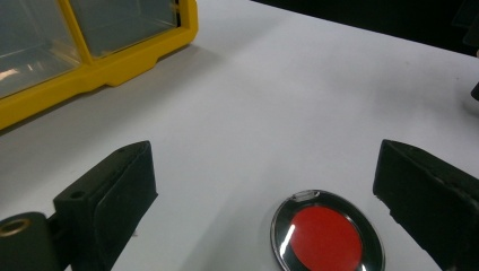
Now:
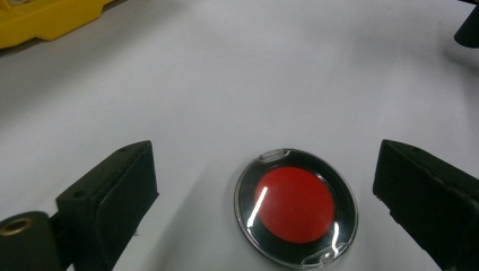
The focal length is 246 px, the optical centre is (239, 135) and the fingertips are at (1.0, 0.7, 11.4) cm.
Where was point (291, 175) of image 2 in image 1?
[321, 214]
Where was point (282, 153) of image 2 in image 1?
[313, 193]
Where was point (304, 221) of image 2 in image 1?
[334, 258]
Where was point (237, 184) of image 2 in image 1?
[273, 219]
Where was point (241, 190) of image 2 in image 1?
[276, 224]
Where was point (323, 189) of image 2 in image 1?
[352, 229]
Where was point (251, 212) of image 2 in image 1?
[285, 245]
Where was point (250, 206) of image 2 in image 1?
[284, 239]
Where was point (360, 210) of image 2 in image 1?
[387, 253]
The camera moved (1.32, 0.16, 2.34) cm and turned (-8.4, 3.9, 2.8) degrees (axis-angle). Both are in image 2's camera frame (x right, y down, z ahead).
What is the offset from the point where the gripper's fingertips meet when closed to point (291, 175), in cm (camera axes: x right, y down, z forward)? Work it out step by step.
In image 1: (321, 214)
Lens distortion: small, but the shift is too small to rely on once the turn is undone
Estimated depth ≈ 13.5 cm
Right of the camera = (x − centre x) × depth / focal length = (291 − 239) × 13.5 / 246 = 2.9 cm
Down from the camera = (y − centre y) × depth / focal length = (175 − 135) × 13.5 / 246 = 2.2 cm
From the fingertips = (right, down, depth) − fingertips = (2.9, 2.2, 13.5) − (1.0, 0.7, 11.4) = (1.9, 1.5, 2.1) cm
Would closing now pinch that exact spot? no
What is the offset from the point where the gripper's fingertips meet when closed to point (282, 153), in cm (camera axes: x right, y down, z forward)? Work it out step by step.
In image 1: (313, 193)
Lens distortion: small
Corrected for the turn = (313, 193) rotated by (8.4, -3.9, -2.8) degrees = (295, 152)
Shift in x = 295 − 282 = 13 px
Pixels from centre = 295 − 239 = 56 px
Depth = (focal length × move right − pixels from centre × move ahead) / shift = (246 × 1.32 − 56 × 2.34) / 13 = (324.72 − 131.04) / 13 = 193.68 / 13 = 14.9 cm
Right of the camera = (x − centre x) × depth / focal length = (282 − 239) × 14.9 / 246 = 2.6 cm
Down from the camera = (y − centre y) × depth / focal length = (153 − 135) × 14.9 / 246 = 1.1 cm
From the fingertips = (right, down, depth) − fingertips = (2.6, 1.1, 14.9) − (1.0, 0.7, 11.4) = (1.6, 0.4, 3.5) cm
Would closing now pinch that exact spot? no
